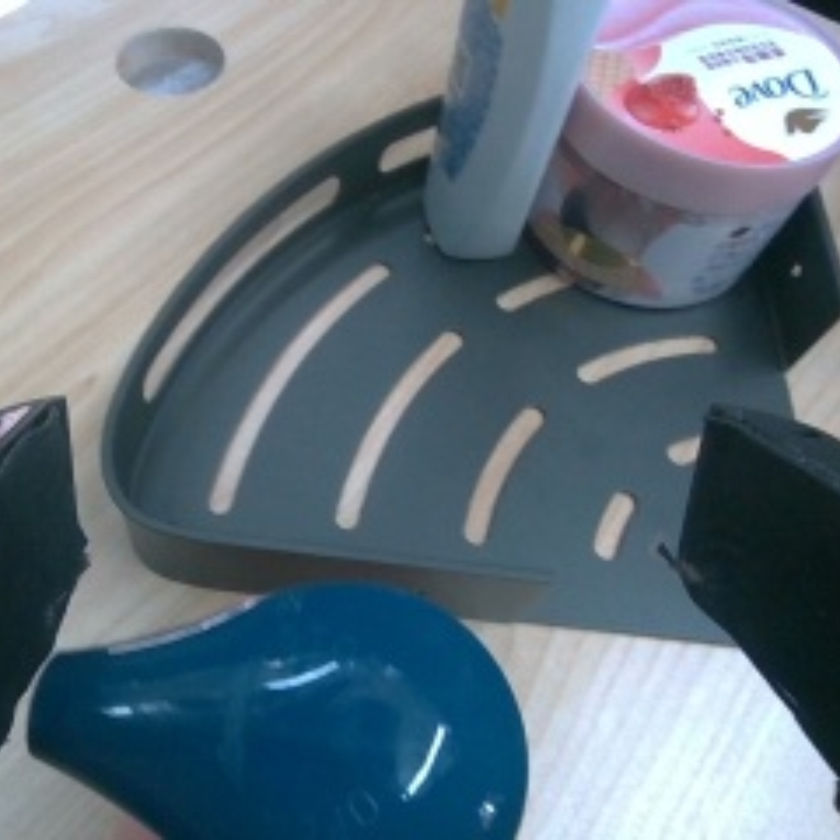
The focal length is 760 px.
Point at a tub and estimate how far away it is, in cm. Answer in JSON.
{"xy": [687, 159], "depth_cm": 22.6}
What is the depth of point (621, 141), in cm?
23.4
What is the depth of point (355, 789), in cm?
6.9
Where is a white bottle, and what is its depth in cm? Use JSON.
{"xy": [498, 120], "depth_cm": 23.2}
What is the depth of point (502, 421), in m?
0.259
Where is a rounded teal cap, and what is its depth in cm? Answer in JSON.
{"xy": [288, 726], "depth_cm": 7.2}
